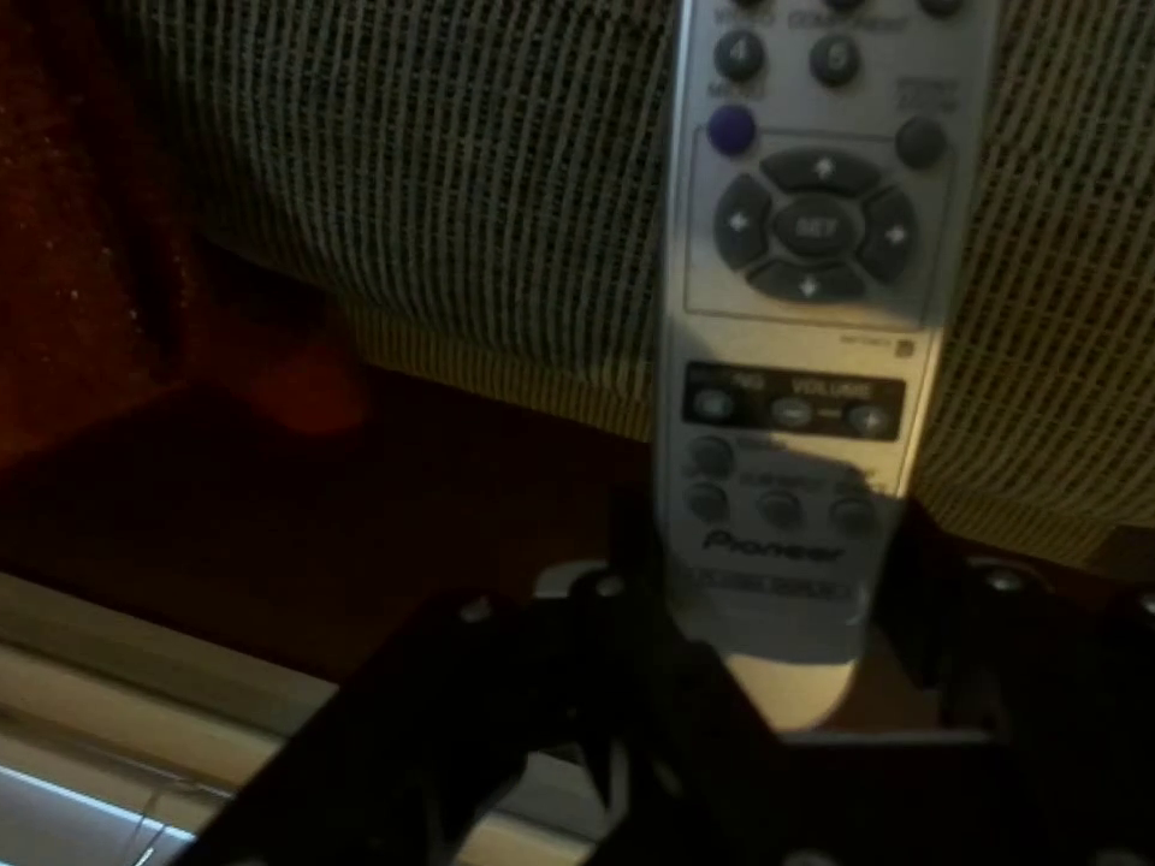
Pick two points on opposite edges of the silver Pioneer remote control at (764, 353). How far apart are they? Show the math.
True size ≈ 4.1 cm
Opposite edges: (660, 346), (935, 367)
Size in the image = √((935 − 660)² + (367 − 346)²) = 276 px
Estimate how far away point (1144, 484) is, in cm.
25.6
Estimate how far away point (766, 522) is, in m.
0.15
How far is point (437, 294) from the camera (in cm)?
28.2
